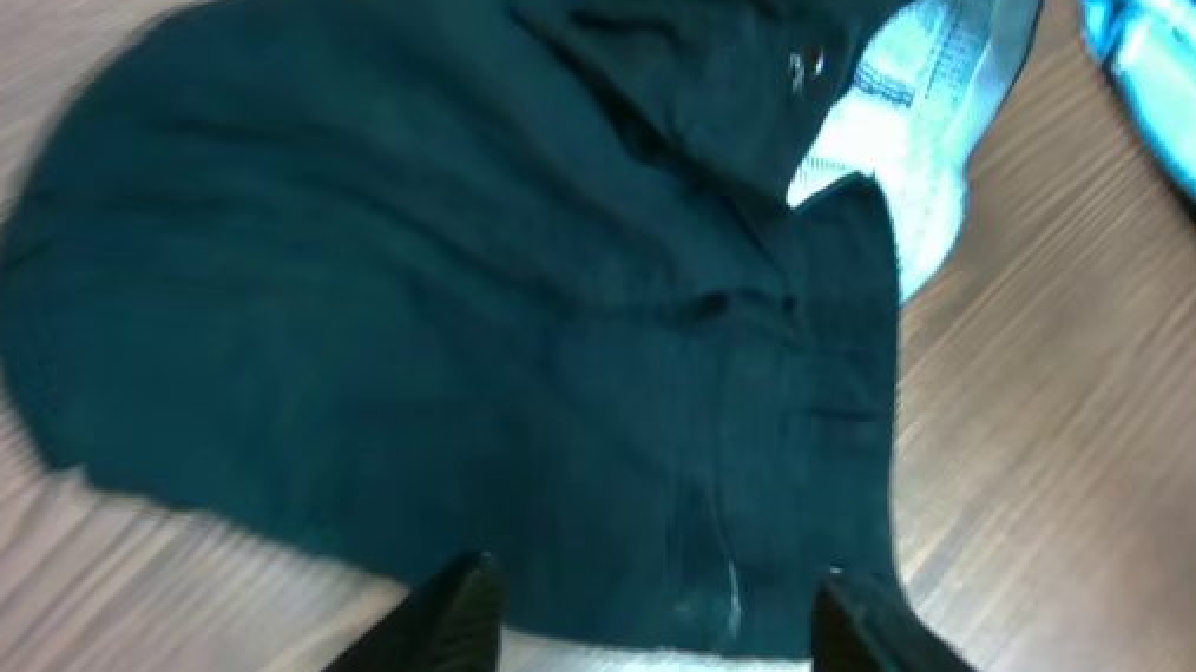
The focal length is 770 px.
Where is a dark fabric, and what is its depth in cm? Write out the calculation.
Pixel: (428, 314)
Edge pixels: (39, 159), (896, 286)
Size in the image = sqrt((896 - 39)^2 + (286 - 159)^2) = 866 px
True size: about 39.4 cm
Distance = focal length * true size / size in the image = 770 * 39.4 / 866 = 35.0 cm
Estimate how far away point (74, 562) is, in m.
0.320
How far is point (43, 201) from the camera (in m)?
0.333
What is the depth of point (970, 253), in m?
0.428
